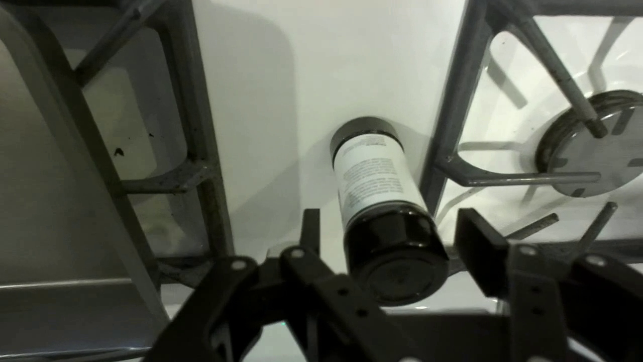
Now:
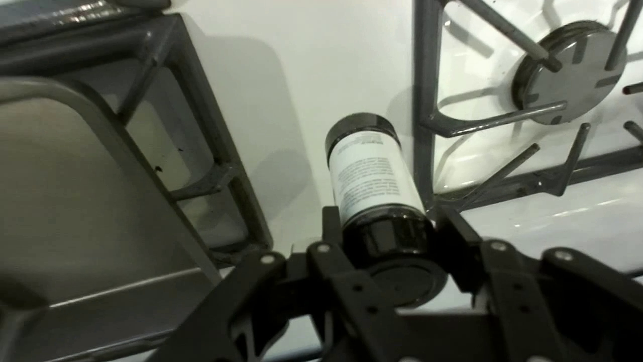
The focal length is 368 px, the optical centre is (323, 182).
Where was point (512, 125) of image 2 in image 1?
[526, 189]
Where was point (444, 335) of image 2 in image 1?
on the gripper
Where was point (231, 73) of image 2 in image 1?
[231, 56]
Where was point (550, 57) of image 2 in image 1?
[598, 120]
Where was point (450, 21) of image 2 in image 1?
[490, 58]
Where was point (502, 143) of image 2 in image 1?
[510, 206]
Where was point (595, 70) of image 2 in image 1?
[630, 147]
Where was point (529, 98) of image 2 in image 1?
[557, 162]
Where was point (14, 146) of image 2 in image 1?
out of view
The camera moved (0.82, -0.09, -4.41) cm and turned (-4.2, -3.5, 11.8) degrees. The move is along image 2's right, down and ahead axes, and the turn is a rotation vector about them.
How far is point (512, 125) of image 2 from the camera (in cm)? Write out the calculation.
Same point in image 1: (526, 189)
Lens distortion: small
With the camera's turn undone = (526, 189) rotated by (4.2, 3.5, -11.8) degrees = (552, 116)
Disparity in x = 552 − 512 = 40 px
Pixels from centre = 552 − 323 = 229 px
Depth = (focal length × move right − pixels from centre × move ahead) / disparity = (368 × 0.82 − 229 × (-4.41)) / 40 = (301.76 − (-1009.89)) / 40 = 1311.65 / 40 = 32.8 cm
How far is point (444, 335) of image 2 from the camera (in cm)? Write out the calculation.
Same point in image 1: it moves with the camera, so can't triangulate
Depth ≈ 8.7 cm
